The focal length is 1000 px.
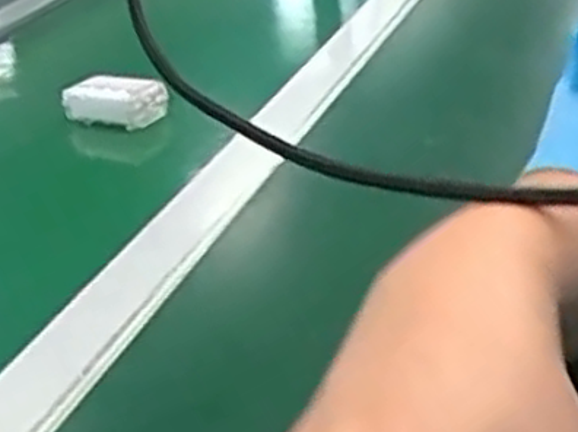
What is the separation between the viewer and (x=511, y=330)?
234 mm

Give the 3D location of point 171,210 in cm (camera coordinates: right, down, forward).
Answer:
(-5.9, -0.3, 50.0)

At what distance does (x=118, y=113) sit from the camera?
24.55 inches

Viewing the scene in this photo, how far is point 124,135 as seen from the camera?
637 mm

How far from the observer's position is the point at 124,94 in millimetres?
622

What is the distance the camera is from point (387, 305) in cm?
25.9

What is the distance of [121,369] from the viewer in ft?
1.258

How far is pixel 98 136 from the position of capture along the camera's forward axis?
63.9cm

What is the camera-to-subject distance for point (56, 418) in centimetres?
35.5

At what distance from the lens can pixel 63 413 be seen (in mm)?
358
